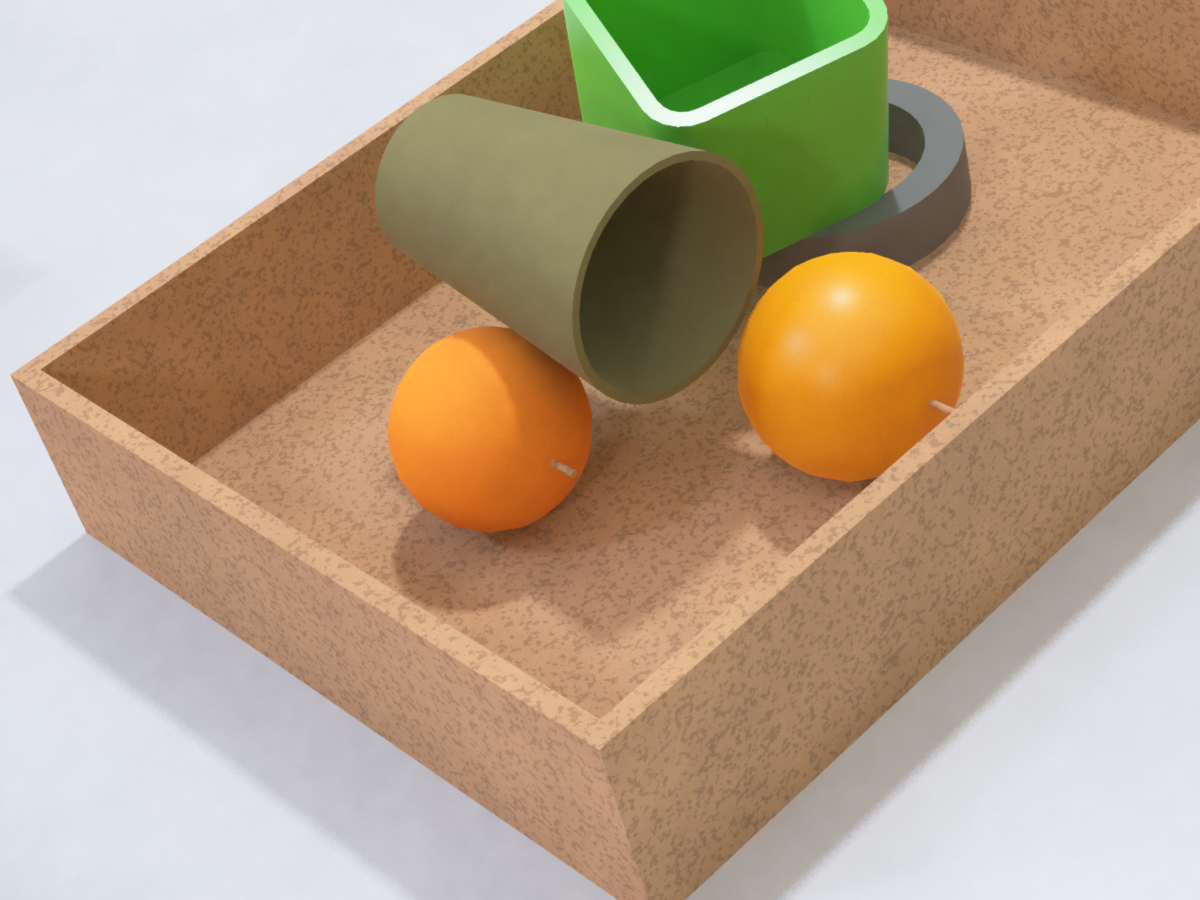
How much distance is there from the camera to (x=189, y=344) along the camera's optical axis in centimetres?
88.1

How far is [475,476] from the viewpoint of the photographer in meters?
0.792

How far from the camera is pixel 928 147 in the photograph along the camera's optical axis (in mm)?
908

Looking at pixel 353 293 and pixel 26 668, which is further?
pixel 353 293

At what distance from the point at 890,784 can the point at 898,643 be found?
42mm

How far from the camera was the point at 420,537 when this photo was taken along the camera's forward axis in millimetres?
841

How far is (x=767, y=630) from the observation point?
0.680 m

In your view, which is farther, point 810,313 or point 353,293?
point 353,293

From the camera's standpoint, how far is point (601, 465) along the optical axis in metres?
0.849

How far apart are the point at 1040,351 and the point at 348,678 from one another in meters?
0.236

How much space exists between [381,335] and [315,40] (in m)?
0.246

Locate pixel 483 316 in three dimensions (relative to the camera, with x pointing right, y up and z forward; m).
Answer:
(-0.044, 0.051, 0.931)

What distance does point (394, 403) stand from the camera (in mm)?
811

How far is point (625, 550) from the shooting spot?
813 millimetres

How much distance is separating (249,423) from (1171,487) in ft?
1.114

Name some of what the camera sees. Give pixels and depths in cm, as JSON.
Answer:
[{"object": "bin", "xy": [764, 126], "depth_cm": 82.1}]

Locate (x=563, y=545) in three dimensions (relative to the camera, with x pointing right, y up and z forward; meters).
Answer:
(-0.012, -0.032, 0.822)

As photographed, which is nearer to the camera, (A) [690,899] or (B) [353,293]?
(A) [690,899]
